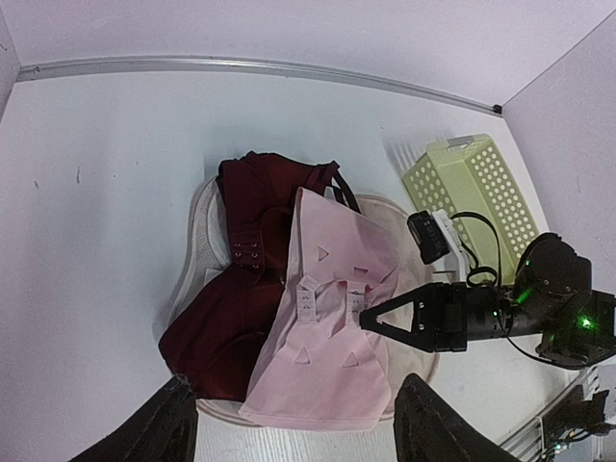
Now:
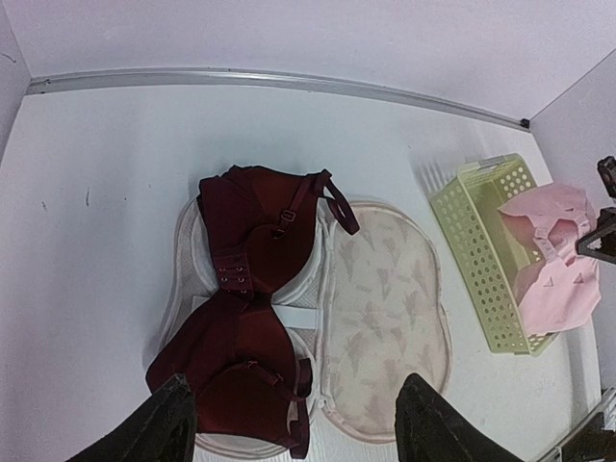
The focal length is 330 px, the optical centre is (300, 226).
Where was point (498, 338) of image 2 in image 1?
hidden
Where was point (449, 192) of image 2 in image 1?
[419, 169]
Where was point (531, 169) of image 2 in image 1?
[501, 151]
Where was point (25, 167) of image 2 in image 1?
[17, 150]
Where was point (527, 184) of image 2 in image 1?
[497, 163]
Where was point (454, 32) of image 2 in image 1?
[425, 21]
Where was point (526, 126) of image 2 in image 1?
[499, 112]
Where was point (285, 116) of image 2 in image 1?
[264, 100]
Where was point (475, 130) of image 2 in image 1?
[447, 114]
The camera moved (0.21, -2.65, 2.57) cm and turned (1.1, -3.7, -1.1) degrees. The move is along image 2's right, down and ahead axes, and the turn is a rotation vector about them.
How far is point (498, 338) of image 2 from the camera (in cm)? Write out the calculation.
Same point in image 1: hidden, so can't triangulate
Estimated depth ≈ 40.3 cm
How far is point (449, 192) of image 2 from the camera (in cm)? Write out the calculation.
Same point in image 1: (419, 169)
Lens distortion: too large to triangulate
Estimated depth ≈ 43.9 cm
